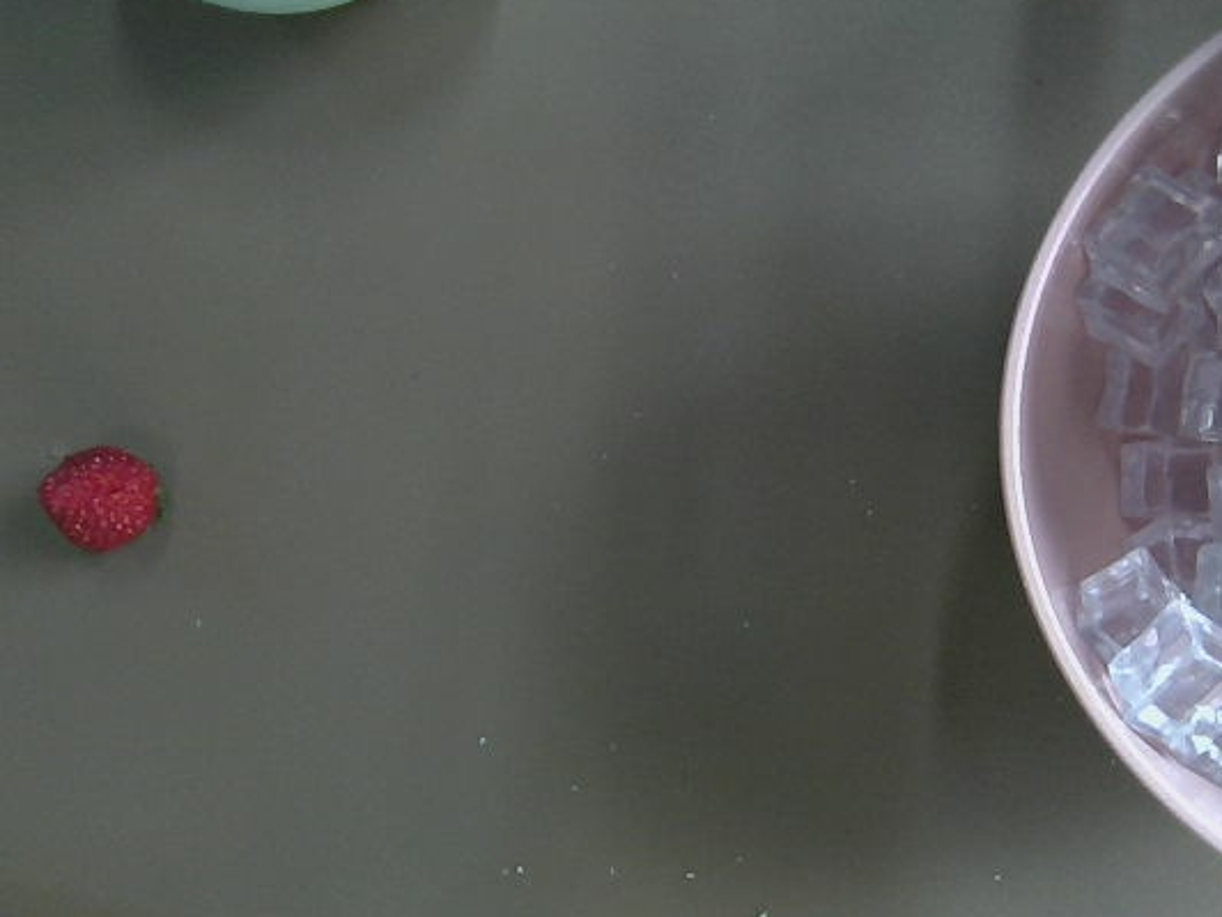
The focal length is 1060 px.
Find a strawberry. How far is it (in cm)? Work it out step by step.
Pixel: (99, 495)
Endpoints: (64, 459), (141, 535)
Span in pixels = sqrt((141 - 64)**2 + (535 - 459)**2) = 108 px
Actual span ~ 3.2 cm
Distance from the camera = focal length * actual span / span in pixels = 1060 * 3.2 / 108 = 31.4 cm
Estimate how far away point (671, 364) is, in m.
0.326
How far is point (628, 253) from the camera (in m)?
0.331
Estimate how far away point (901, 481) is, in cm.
31.4
